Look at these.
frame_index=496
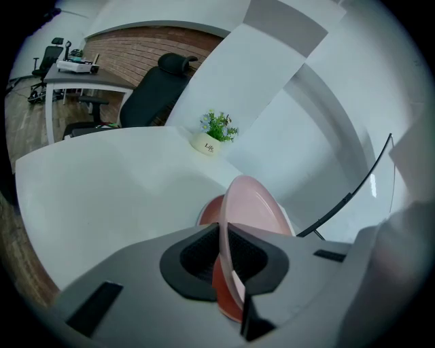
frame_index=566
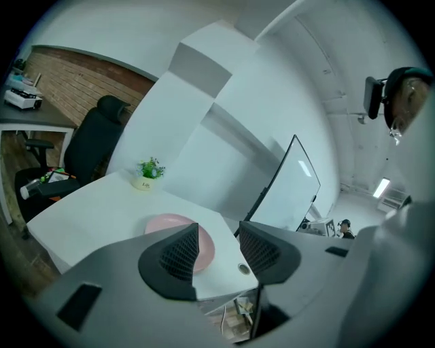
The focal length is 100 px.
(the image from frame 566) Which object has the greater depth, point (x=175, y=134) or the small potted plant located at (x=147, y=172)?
Point (x=175, y=134).
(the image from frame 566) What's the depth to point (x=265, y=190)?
Around 80.3cm.
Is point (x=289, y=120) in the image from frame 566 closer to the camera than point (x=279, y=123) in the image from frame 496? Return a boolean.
False
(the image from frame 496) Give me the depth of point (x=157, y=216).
Around 13.4cm.
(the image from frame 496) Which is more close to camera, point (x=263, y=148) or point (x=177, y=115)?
Point (x=177, y=115).
